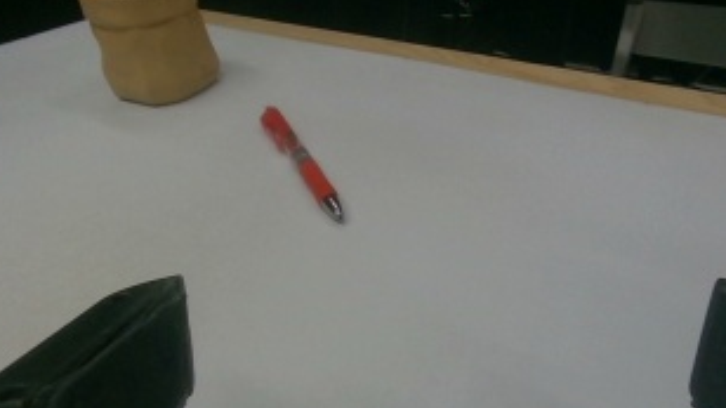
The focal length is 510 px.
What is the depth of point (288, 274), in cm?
23.7
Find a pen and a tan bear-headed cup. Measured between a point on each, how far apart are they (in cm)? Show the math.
Pen: pixel (272, 121), depth ≈ 34.2 cm
Tan bear-headed cup: pixel (147, 27), depth ≈ 35.3 cm
Difference across the image ≈ 11.4 cm
Depth difference = 35.3 − 34.2 = 1.1 cm
Distance = √(difference across the image² + depth difference²) = √(11.4² + 1.1²) = 11.5 cm
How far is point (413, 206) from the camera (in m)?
0.276
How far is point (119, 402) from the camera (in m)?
0.066
